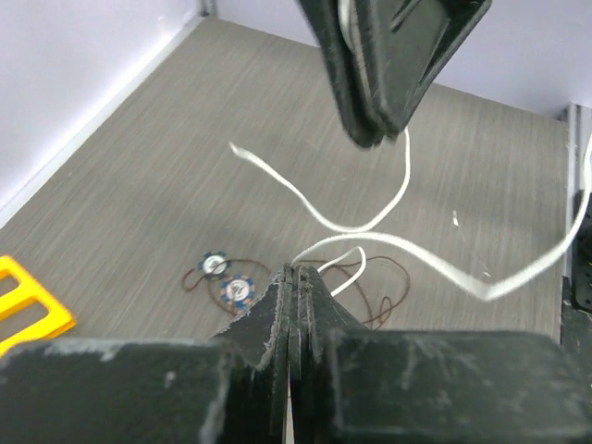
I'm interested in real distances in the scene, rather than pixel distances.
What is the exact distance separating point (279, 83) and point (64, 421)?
0.72m

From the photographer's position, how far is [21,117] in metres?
0.54

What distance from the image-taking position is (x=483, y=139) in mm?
650

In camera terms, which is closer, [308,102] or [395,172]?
[395,172]

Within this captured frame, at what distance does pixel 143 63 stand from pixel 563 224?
2.405 feet

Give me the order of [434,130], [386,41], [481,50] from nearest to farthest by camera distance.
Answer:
[386,41] → [434,130] → [481,50]

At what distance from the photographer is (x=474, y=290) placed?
50.2 cm

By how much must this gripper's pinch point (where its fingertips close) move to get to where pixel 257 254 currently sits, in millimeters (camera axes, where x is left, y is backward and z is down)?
(49, -368, 24)

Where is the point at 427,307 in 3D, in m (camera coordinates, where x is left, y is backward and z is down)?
(-0.163, -0.488, 0.105)

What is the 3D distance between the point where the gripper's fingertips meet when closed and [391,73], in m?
0.08

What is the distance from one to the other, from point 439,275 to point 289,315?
461 mm

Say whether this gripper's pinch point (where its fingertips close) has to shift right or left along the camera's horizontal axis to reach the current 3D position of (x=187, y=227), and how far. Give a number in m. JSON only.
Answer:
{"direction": "left", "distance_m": 0.144}

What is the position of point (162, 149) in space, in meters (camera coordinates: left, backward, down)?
(0.201, -0.606, -0.109)

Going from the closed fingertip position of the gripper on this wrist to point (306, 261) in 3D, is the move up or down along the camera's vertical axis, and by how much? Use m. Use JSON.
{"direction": "down", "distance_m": 0.032}

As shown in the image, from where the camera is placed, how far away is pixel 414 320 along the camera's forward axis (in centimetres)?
47.8

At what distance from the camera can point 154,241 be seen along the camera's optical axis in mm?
521

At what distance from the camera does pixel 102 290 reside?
482mm

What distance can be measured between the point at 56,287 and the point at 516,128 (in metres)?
0.73

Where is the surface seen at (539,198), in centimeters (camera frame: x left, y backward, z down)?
(-36.7, -58.9, -3.5)

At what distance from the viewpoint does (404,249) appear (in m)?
0.53

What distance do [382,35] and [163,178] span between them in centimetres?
49.9

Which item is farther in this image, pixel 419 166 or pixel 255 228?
pixel 419 166

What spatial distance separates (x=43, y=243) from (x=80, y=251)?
0.05m

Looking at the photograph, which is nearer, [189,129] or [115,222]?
[115,222]

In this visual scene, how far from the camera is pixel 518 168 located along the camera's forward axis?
61.9cm

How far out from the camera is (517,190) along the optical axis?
59.5 centimetres

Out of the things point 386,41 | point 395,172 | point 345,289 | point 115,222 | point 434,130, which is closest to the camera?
point 386,41
